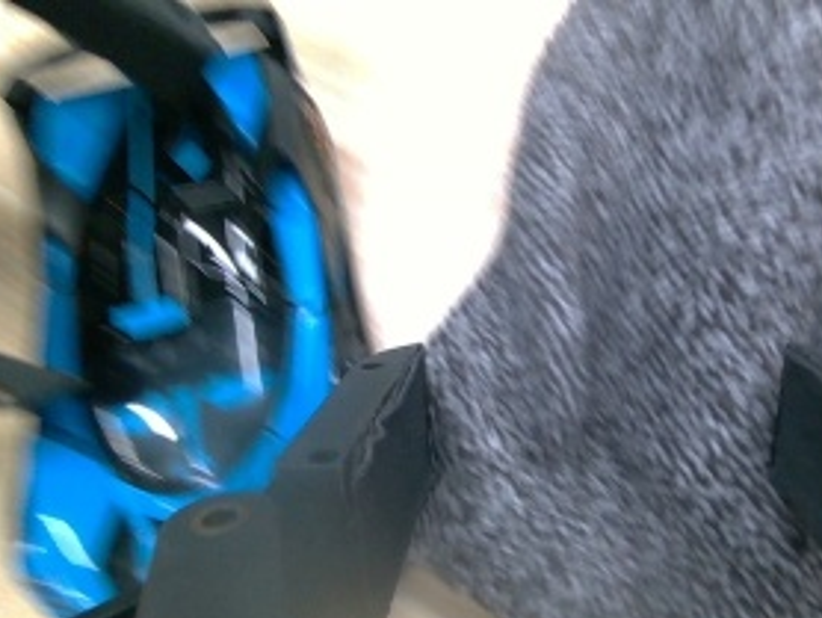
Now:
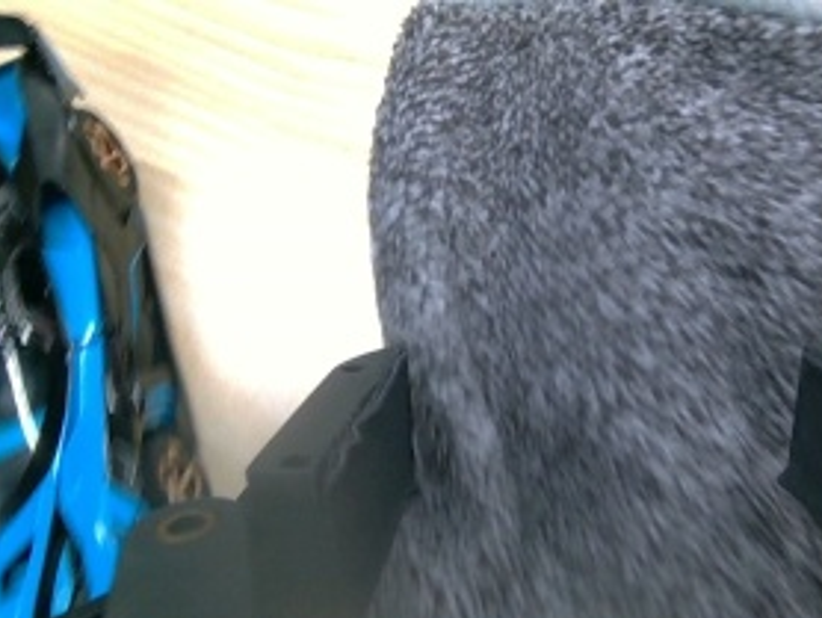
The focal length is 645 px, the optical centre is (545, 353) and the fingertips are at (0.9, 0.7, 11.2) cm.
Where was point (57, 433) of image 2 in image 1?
[280, 396]
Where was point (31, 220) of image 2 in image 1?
[263, 189]
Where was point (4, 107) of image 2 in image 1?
[246, 87]
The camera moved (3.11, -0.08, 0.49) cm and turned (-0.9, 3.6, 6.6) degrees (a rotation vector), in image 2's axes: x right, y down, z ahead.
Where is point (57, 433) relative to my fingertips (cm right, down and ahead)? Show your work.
Match in image 1: (280, 396)
Lens distortion: small
With the camera's turn undone = (280, 396) rotated by (0.9, -3.6, -6.6) degrees = (238, 420)
Parallax in x = 238 − 57 = 181 px
Pixels from centre = 238 − 545 = -307 px
Depth = (focal length × move right − pixels from centre × move ahead) / parallax = (645 × 3.11 − (-307) × 0.49) / 181 = (2005.95 − (-150.43)) / 181 = 2156.38 / 181 = 11.9 cm
Right of the camera = (x − centre x) × depth / focal length = (57 − 545) × 11.9 / 645 = -9.0 cm
Down from the camera = (y − centre y) × depth / focal length = (433 − 353) × 11.9 / 645 = 1.5 cm
Offset = (right, down, depth) − fingertips = (-9.0, 1.5, 11.9) − (0.9, 0.7, 11.2) = (-9.9, 0.8, 0.7) cm
Between the fingers? no
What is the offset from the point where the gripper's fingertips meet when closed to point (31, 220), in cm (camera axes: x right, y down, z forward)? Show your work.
Match in image 1: (263, 189)
Lens distortion: small
With the camera's turn undone = (263, 189) rotated by (0.9, -3.6, -6.6) degrees = (194, 210)
Parallax in x = 194 − 31 = 163 px
Pixels from centre = 194 − 545 = -351 px
Depth = (focal length × move right − pixels from centre × move ahead) / parallax = (645 × 3.11 − (-351) × 0.49) / 163 = (2005.95 − (-171.99)) / 163 = 2177.94 / 163 = 13.4 cm
Right of the camera = (x − centre x) × depth / focal length = (31 − 545) × 13.4 / 645 = -10.7 cm
Down from the camera = (y − centre y) × depth / focal length = (220 − 353) × 13.4 / 645 = -2.8 cm
Offset = (right, down, depth) − fingertips = (-10.7, -2.8, 13.4) − (0.9, 0.7, 11.2) = (-11.6, -3.5, 2.2) cm
Between the fingers? no
